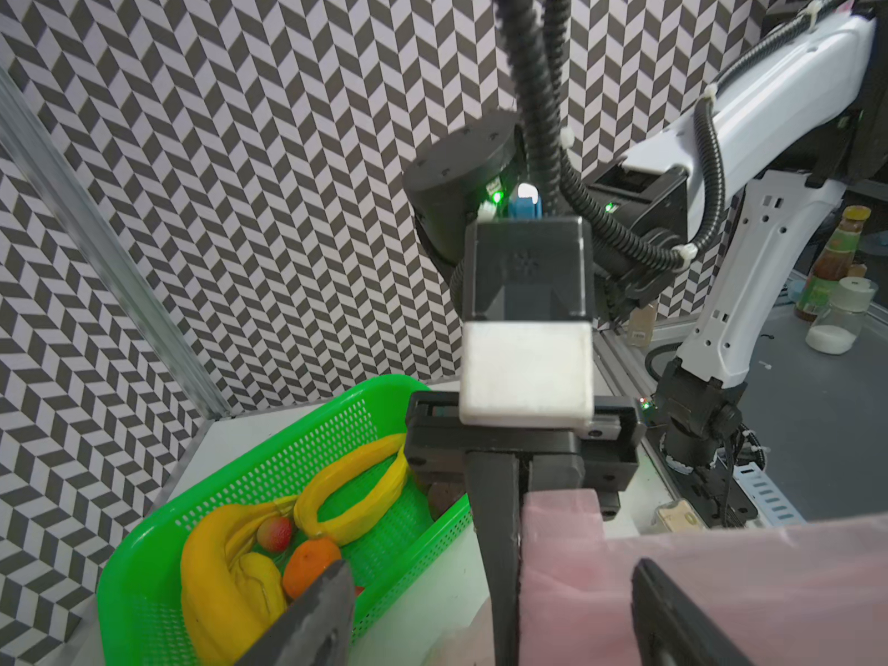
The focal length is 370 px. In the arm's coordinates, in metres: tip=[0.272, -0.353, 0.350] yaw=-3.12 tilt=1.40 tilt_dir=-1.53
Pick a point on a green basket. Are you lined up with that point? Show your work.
Green basket: at (141, 618)
Spot straight below the gripper: (502, 638)
Error right in the image ~ -0.360 m
Error up in the image ~ 0.109 m
Image right, in the arm's axes = (cos(yaw), sin(yaw)) = (cos(-3.12), sin(-3.12)) = (-1.000, -0.022)
Image up, in the arm's axes = (-sin(yaw), cos(yaw)) = (0.022, -1.000)
Move = error right * image right + error up * image up = -0.360 * (-1.000, -0.022) + 0.109 * (0.022, -1.000) = (0.362, -0.101) m
Goal = tip + move = (0.272, -0.353) + (0.362, -0.101) = (0.634, -0.454) m
Length of the move = sqrt(0.362**2 + (-0.101)**2) = 0.376 m
Lined up (within 0.02 m)? 0.376 >= 0.02, so no
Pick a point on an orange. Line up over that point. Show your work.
Orange: at (311, 558)
Spot straight below the gripper: (502, 638)
Error right in the image ~ -0.230 m
Error up in the image ~ 0.167 m
Image right, in the arm's axes = (cos(yaw), sin(yaw)) = (cos(-3.12), sin(-3.12)) = (-1.000, -0.022)
Image up, in the arm's axes = (-sin(yaw), cos(yaw)) = (0.022, -1.000)
Move = error right * image right + error up * image up = -0.230 * (-1.000, -0.022) + 0.167 * (0.022, -1.000) = (0.234, -0.162) m
Goal = tip + move = (0.272, -0.353) + (0.234, -0.162) = (0.506, -0.515) m
Length of the move = sqrt(0.234**2 + (-0.162)**2) = 0.285 m
Lined up to begin with (within 0.02 m)? 0.285 >= 0.02, so no
